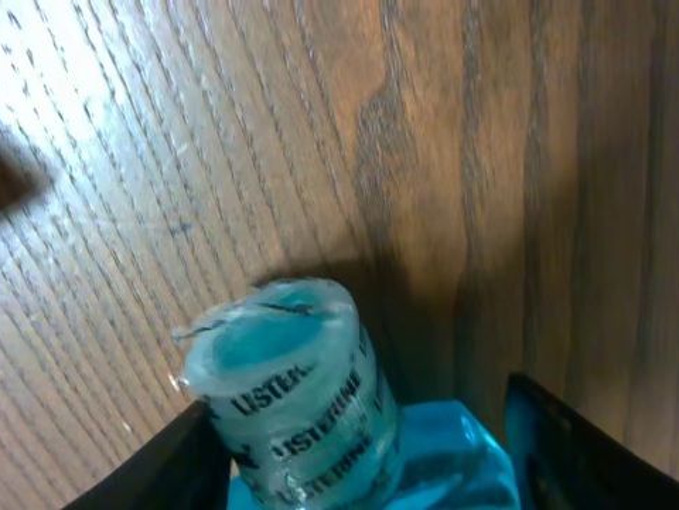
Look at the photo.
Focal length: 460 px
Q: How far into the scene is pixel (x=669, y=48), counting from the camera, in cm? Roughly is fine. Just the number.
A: 9
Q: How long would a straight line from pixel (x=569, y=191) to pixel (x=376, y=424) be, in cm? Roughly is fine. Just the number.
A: 6
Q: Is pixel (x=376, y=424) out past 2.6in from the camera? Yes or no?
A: yes
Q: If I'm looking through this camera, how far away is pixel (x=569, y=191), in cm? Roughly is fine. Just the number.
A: 10
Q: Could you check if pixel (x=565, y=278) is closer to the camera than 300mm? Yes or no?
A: yes
